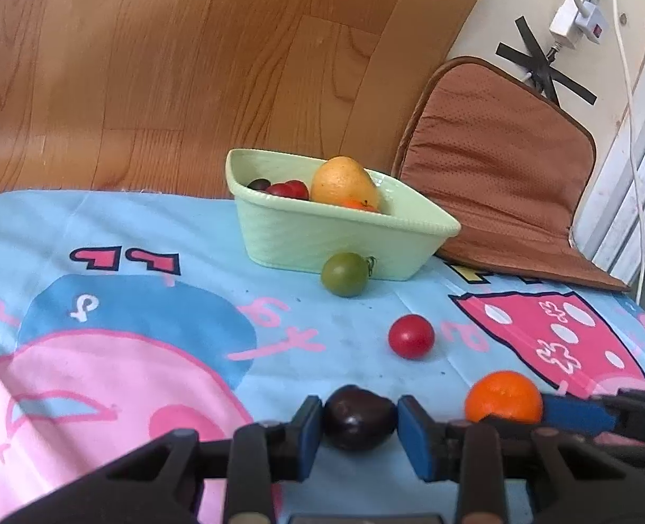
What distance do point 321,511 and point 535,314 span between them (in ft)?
0.870

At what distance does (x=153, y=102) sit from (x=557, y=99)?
528 millimetres

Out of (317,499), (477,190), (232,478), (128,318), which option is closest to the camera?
(232,478)

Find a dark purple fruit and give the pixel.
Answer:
(357,424)

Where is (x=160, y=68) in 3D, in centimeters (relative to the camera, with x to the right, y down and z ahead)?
(-16.1, -19.3, 32.9)

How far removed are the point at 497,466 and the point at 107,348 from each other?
6.56 inches

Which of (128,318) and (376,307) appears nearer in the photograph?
(128,318)

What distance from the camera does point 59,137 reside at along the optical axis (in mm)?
327

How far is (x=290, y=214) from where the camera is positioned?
9.29 inches

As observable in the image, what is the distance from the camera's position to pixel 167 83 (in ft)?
1.122

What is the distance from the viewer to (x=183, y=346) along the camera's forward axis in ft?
0.581

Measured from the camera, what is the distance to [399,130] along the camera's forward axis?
0.447m

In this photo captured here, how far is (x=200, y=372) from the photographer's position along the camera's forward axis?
16.6cm

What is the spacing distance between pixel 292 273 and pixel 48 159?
29.5 cm

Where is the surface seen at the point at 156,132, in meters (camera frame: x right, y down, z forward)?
(-0.171, -0.136, 0.366)

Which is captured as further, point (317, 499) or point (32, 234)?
point (32, 234)

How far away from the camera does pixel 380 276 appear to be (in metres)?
0.285

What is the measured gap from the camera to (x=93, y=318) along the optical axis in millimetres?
176
